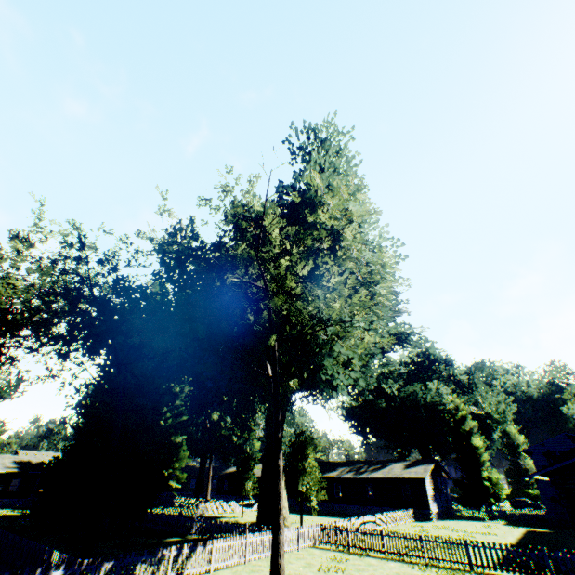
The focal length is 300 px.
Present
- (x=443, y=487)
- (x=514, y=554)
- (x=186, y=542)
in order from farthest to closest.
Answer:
(x=443, y=487), (x=186, y=542), (x=514, y=554)

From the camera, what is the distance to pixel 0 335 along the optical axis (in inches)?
1143

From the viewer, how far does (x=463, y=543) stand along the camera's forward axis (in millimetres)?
16876

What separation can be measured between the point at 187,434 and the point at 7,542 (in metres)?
42.0

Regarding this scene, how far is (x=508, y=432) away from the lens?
233ft

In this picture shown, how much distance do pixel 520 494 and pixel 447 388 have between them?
32490mm

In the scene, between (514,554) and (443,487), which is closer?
(514,554)

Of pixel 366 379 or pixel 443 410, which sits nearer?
pixel 366 379

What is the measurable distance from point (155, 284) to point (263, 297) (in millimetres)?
27342

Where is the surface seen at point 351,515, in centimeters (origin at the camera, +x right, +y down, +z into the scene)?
(867, 3093, 4023)

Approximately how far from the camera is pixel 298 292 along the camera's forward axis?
17.9m

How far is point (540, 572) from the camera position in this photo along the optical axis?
14784 millimetres

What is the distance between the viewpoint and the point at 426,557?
17577 millimetres

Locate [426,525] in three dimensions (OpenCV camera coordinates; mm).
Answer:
(15043, 25739, 32126)

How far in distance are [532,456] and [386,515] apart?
29916mm

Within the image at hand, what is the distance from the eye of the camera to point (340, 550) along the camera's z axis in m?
20.1

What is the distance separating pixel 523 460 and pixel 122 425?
8350 cm

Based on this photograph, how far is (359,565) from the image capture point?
54.7ft

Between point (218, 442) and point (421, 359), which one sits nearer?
point (218, 442)

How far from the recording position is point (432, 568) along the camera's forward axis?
639 inches

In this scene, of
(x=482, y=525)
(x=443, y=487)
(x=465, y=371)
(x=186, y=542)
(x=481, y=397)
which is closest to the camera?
(x=186, y=542)

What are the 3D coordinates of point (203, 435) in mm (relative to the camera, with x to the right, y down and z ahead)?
(-16868, 29728, 59342)

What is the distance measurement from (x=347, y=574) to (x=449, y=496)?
37.2 m
